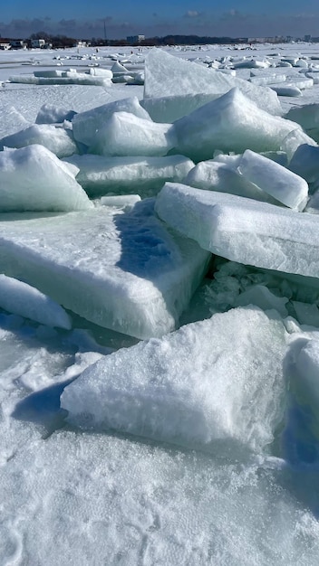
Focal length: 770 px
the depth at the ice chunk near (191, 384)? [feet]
9.0 feet, roughly.

